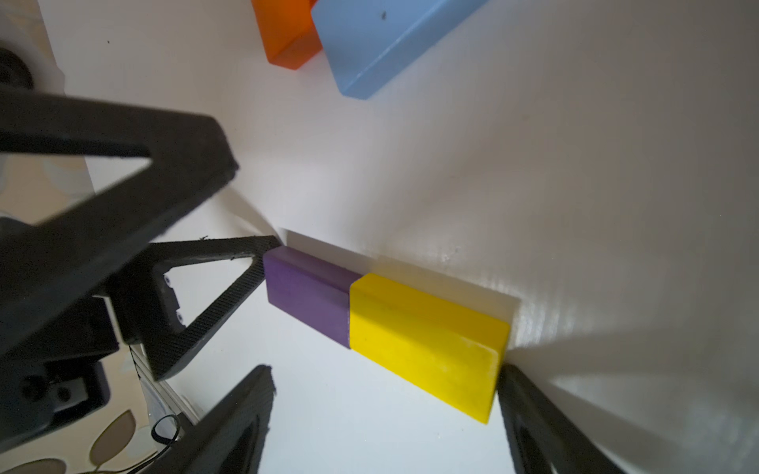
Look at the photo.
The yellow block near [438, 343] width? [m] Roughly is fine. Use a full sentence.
The real width of the yellow block near [438, 343] is roughly 0.03 m.
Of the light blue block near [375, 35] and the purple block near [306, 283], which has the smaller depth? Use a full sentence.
Comparing how far the light blue block near [375, 35] and the purple block near [306, 283] are from the camera, the nearer is the light blue block.
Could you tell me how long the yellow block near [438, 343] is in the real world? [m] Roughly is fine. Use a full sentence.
Based on the photo, the length of the yellow block near [438, 343] is estimated at 0.06 m.
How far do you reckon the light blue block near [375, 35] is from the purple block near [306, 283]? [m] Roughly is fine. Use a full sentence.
Measured point to point, the light blue block near [375, 35] and the purple block near [306, 283] are 0.09 m apart.
